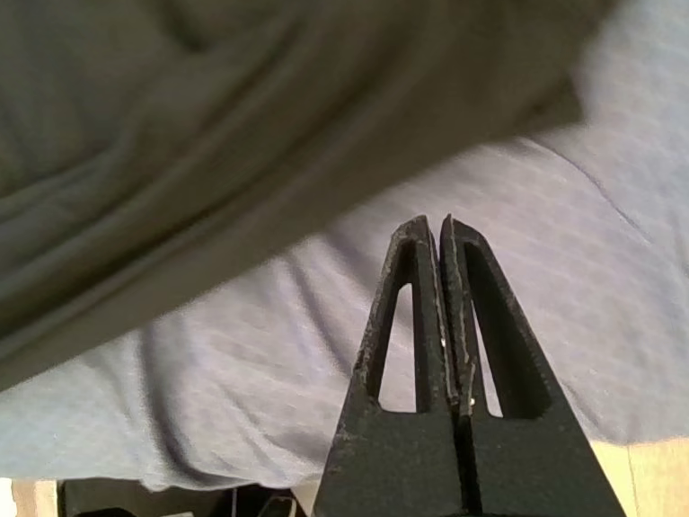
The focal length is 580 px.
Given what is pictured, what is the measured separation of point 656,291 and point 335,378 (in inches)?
4.40

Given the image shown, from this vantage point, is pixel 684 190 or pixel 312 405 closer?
pixel 684 190

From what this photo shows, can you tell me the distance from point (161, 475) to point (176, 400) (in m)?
0.043

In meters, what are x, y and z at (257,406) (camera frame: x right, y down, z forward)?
(-0.033, 0.055, 0.219)

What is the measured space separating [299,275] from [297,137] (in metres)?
0.047

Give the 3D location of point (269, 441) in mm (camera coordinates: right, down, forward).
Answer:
(-29, 70, 226)

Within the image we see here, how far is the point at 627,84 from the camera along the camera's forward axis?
0.547 feet

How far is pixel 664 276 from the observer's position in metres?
0.174

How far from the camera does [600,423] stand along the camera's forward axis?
20.7cm

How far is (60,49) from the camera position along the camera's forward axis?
196 millimetres

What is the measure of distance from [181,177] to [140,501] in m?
0.574

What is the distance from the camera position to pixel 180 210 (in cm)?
19.7

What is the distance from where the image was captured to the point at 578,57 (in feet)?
0.549

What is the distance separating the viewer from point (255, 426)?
224 millimetres

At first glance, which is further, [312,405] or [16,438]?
[16,438]

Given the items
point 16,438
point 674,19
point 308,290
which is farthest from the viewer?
point 16,438

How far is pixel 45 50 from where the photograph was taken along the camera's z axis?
0.650ft

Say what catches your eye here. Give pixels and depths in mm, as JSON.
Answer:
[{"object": "garment", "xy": [78, 111], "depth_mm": 201}]
